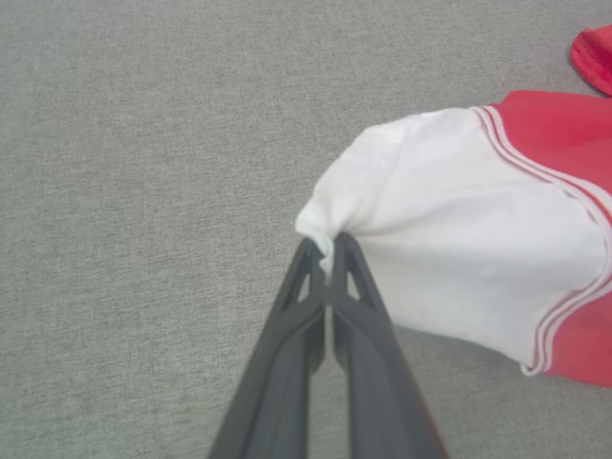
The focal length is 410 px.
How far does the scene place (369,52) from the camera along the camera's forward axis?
0.914 ft

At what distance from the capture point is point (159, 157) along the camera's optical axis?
0.244 m

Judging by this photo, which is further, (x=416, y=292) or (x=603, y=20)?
(x=603, y=20)

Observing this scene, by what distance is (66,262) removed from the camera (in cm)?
21.8

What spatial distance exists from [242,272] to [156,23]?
0.209 m

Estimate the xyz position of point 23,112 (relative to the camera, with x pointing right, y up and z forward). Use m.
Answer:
(-0.176, 0.074, 0.264)

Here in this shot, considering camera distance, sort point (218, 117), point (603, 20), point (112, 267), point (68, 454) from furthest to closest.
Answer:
1. point (603, 20)
2. point (218, 117)
3. point (112, 267)
4. point (68, 454)

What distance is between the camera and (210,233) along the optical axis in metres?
0.221

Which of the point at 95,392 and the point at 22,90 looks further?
the point at 22,90

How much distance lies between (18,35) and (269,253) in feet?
0.849

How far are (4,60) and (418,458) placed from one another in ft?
1.165

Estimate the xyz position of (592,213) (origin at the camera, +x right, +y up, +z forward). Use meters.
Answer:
(0.101, 0.006, 0.135)

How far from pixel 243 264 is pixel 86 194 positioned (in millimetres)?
99

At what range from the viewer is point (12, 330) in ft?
0.673

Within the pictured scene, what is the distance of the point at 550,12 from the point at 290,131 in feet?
0.780

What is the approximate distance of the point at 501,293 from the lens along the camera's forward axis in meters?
0.143

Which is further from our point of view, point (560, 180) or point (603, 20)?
point (603, 20)

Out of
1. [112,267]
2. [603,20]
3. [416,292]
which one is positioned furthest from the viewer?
[603,20]

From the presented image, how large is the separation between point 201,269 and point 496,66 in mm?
236

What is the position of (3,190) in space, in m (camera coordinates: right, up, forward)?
(-0.169, 0.022, 0.239)

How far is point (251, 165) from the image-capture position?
0.239 metres

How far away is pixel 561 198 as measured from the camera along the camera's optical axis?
5.40 inches

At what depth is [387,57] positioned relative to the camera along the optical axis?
276 mm
